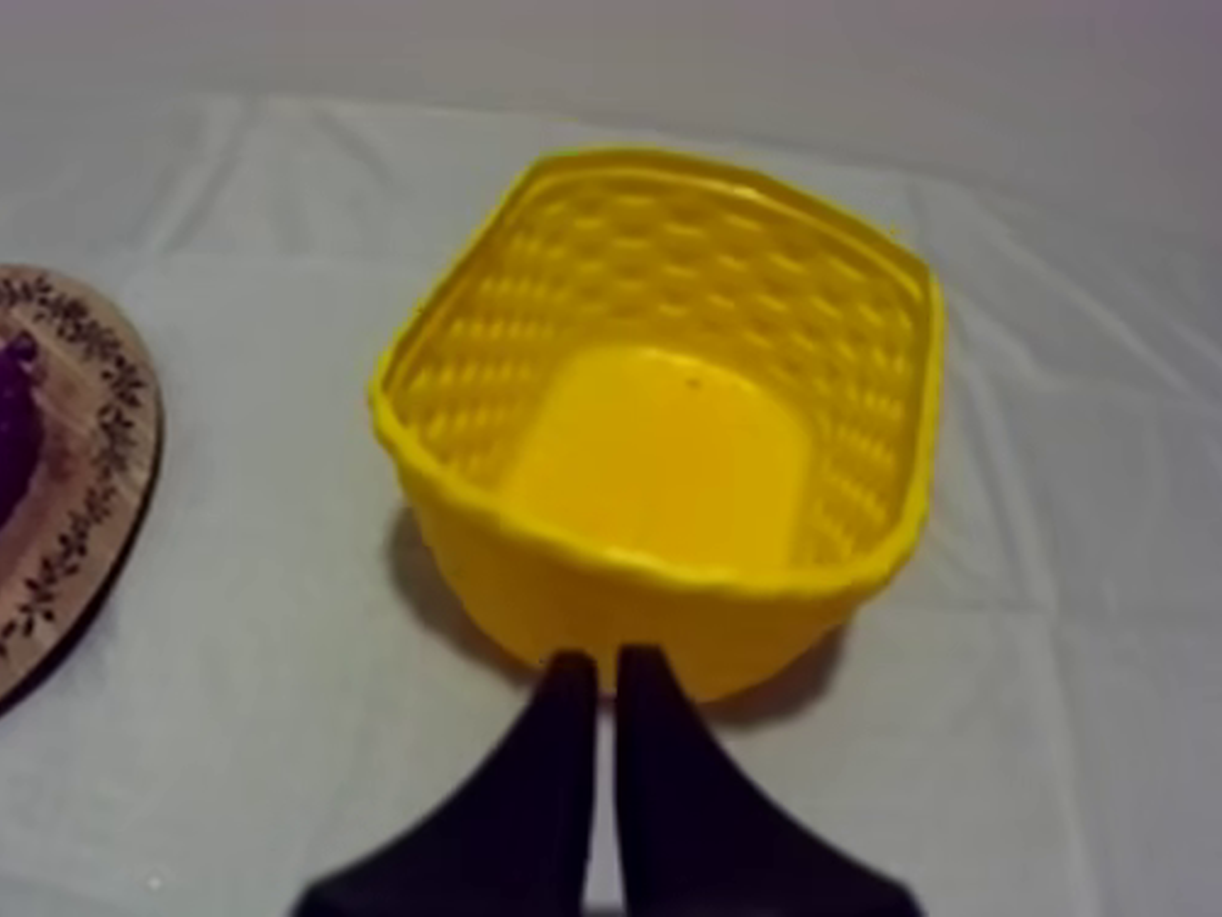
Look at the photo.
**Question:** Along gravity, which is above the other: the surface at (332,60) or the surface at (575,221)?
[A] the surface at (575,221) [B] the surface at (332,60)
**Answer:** A

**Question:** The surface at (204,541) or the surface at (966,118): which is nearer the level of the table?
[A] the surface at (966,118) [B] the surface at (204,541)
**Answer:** B

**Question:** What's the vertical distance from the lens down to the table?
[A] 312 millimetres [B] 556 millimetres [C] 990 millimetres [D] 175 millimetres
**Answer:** A

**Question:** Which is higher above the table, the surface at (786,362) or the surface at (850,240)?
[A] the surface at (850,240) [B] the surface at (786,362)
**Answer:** A

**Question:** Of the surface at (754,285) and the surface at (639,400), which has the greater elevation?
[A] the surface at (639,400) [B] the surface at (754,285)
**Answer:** B

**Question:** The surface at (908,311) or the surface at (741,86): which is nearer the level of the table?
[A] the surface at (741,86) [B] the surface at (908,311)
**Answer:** A

